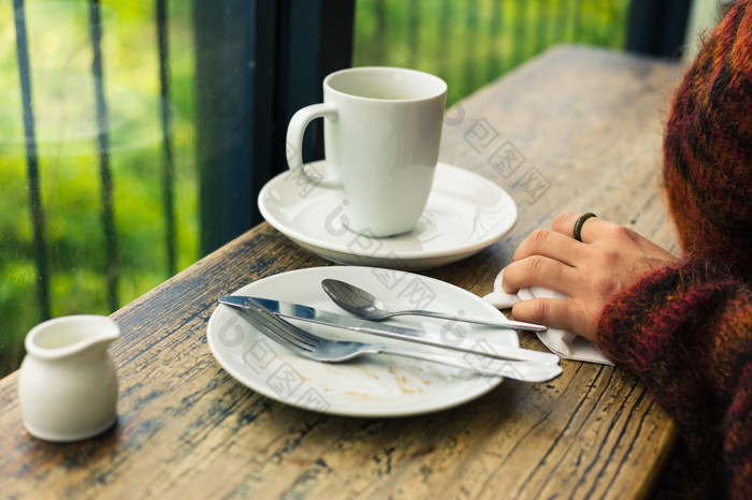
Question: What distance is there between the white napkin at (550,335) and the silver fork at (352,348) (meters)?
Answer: 0.129 meters

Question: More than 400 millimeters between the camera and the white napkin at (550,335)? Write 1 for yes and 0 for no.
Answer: 1

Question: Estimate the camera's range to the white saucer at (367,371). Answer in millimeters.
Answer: 611 millimeters

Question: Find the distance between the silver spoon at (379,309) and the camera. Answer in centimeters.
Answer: 66.3 centimeters

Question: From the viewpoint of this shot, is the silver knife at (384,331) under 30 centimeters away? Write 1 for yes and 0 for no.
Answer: 0

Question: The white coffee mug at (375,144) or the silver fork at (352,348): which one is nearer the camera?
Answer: the silver fork

